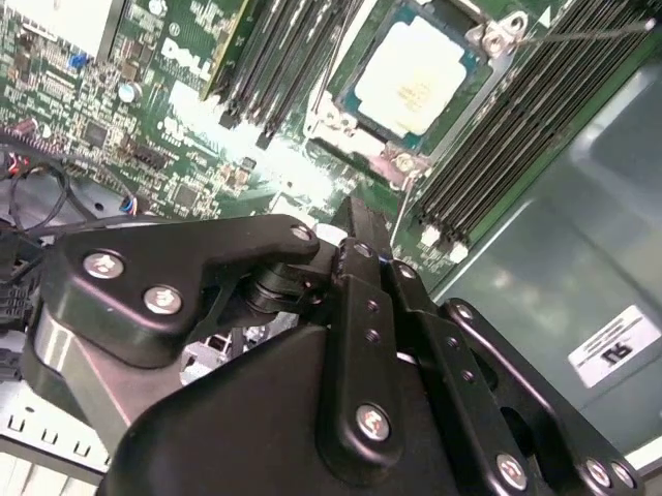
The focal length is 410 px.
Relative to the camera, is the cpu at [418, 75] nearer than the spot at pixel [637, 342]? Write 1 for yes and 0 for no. 0
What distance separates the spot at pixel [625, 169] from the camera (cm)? Roughly 17.9 centimeters.
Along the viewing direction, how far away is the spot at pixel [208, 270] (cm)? Roughly 8.8 centimeters.
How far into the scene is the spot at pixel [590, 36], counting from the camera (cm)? Roughly 19.1 centimeters.
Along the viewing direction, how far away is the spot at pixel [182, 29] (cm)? Roughly 20.0 centimeters.
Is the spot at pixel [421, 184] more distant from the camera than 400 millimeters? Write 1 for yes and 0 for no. 0
